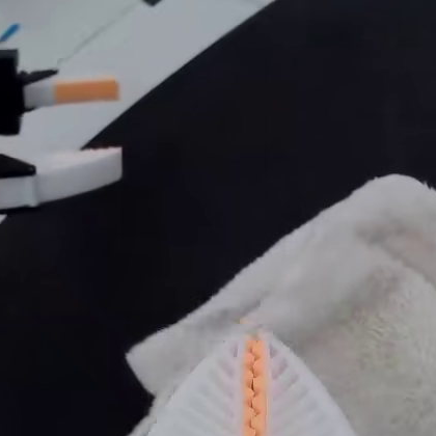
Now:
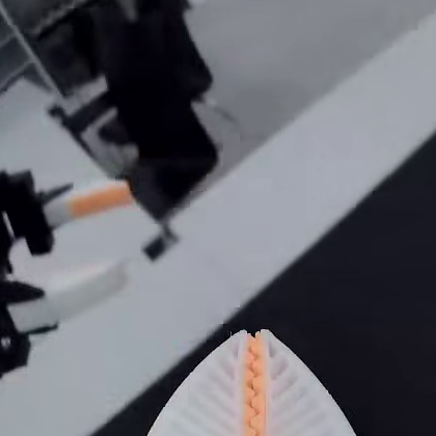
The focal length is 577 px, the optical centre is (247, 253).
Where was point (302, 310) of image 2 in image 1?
[348, 6]
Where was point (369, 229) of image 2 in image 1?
out of view
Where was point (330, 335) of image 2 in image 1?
[391, 26]
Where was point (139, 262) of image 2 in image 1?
[140, 6]
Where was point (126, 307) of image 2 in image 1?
[117, 48]
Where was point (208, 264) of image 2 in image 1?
out of view
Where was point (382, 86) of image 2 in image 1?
out of view
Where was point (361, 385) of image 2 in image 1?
out of view
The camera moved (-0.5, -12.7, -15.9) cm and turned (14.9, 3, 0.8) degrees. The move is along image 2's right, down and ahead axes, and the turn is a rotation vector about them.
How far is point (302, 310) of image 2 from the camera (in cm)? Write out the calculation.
Same point in image 1: (348, 6)
Lens distortion: too large to triangulate
Depth by eye ≈ 54.1 cm
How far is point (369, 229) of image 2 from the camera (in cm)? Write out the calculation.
Same point in image 1: out of view, so can't triangulate
Depth by eye ≈ 58.8 cm
